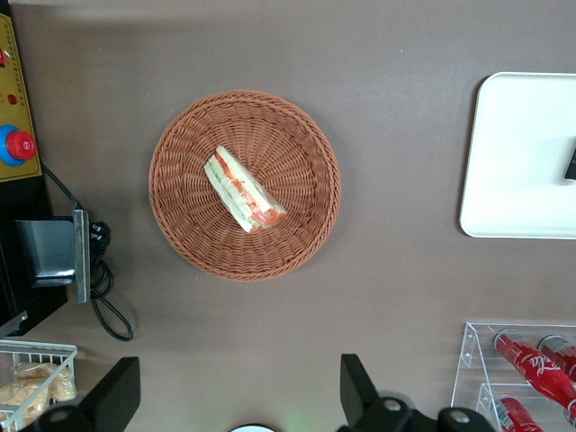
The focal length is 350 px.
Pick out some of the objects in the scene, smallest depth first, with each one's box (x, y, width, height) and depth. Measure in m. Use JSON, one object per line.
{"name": "wrapped sandwich", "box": [204, 146, 82, 87], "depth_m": 0.475}
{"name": "red soda bottle", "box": [494, 329, 82, 97], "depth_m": 0.541}
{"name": "brown wicker basket", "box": [149, 90, 192, 191], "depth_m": 0.551}
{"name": "white rectangular tray", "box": [460, 72, 116, 166], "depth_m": 0.568}
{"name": "packaged bread", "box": [0, 378, 50, 48], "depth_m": 0.591}
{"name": "packaged bread", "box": [14, 363, 63, 38], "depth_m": 0.628}
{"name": "white plastic basket", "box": [0, 339, 77, 93], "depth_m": 0.642}
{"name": "clear plastic bin", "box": [452, 322, 124, 110], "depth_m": 0.671}

